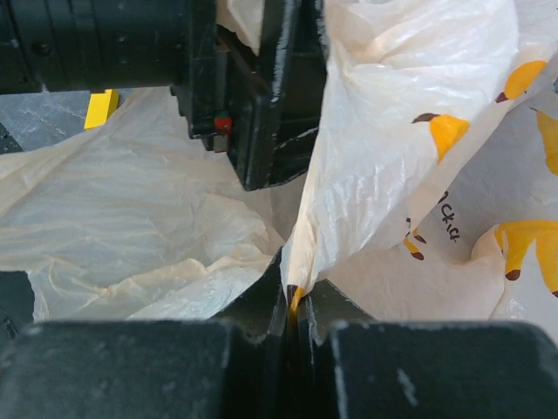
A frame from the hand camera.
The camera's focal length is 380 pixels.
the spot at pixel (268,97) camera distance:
142 mm
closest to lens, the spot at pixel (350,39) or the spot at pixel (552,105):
The spot at pixel (350,39)
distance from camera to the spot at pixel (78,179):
235 mm
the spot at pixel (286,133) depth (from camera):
168 mm
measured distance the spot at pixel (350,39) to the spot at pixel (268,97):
37 mm
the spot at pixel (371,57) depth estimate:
136 mm
